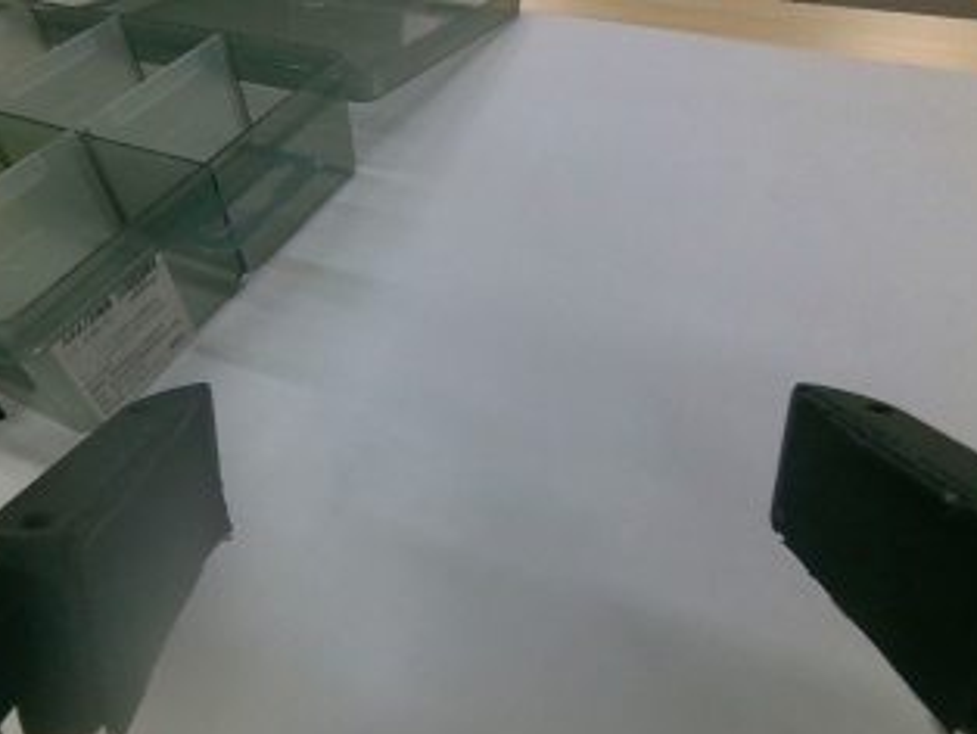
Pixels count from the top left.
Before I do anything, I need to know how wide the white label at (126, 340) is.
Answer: 3.3 centimeters.
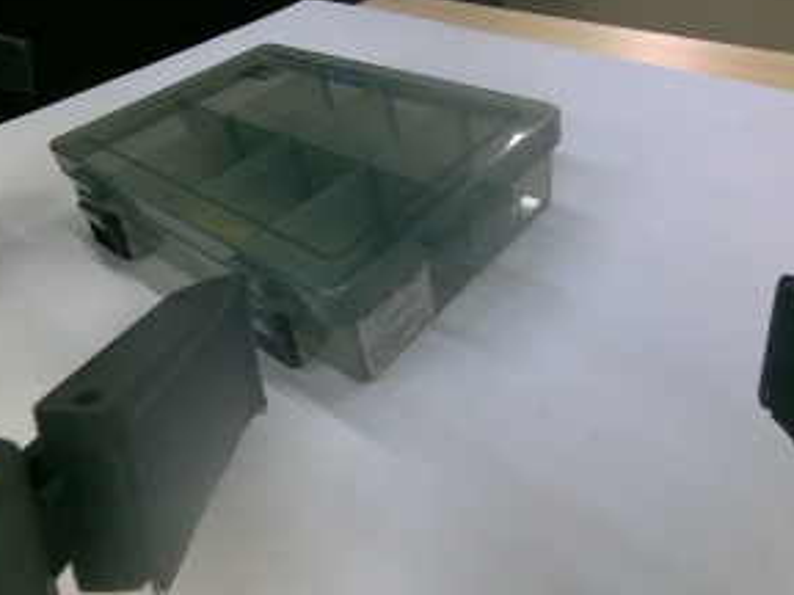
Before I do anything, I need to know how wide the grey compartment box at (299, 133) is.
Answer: 20.3 centimeters.
